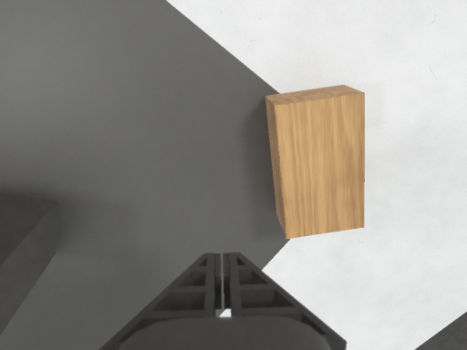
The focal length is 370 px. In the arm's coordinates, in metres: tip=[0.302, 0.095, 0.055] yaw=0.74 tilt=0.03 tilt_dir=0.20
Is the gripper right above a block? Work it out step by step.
Block: at (318, 159)
Going straight down, the gripper lands at: (216, 185)
Gap right in the image ≈ 0.056 m
Gap up in the image ≈ 0.027 m
Image right, in the arm's axes = (cos(yaw), sin(yaw)) = (cos(0.74), sin(0.74)) = (0.738, 0.674)
Image up, in the arm's axes = (-sin(yaw), cos(yaw)) = (-0.674, 0.738)
Move = gap right × image right + gap up × image up = 0.056 × (0.738, 0.674) + 0.027 × (-0.674, 0.738) = (0.023, 0.058) m
Target = tip + move = (0.302, 0.095) + (0.023, 0.058) = (0.325, 0.153) m
Distance to move = √(0.023² + 0.058²) = 0.062 m
Lined up (within 0.02 m)? 0.062 ≥ 0.02, so no
